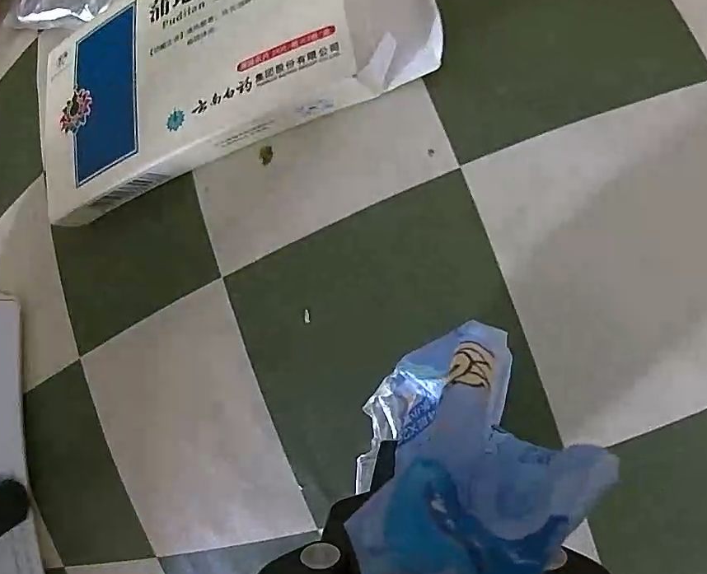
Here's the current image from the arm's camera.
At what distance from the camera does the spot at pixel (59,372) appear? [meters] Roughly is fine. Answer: It's 0.26 meters away.
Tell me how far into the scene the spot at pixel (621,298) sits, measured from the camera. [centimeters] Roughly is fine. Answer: Close to 17 centimeters.
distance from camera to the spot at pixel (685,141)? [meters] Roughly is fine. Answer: About 0.16 meters from the camera.
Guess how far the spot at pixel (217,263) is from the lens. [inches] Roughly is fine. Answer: It's about 9 inches away.
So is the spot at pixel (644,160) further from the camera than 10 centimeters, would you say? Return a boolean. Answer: True
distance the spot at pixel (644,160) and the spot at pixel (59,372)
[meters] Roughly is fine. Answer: I get 0.31 meters.
